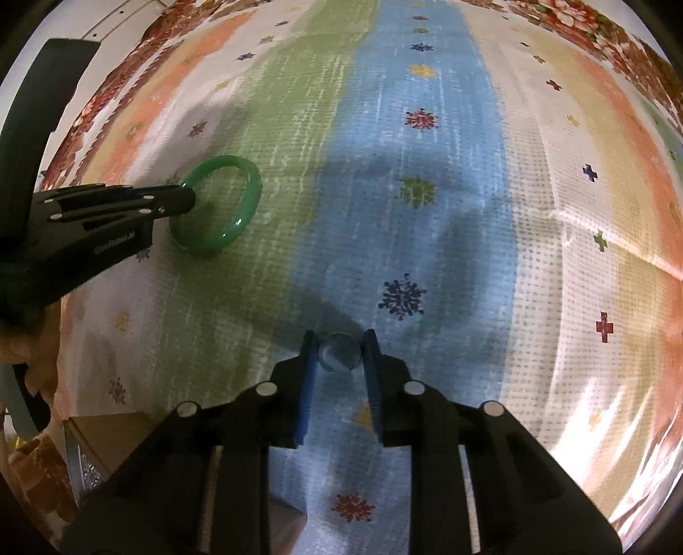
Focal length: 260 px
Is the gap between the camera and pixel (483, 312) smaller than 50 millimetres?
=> no
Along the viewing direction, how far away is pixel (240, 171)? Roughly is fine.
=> ~6 inches
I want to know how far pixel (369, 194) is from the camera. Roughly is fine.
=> ~6 inches
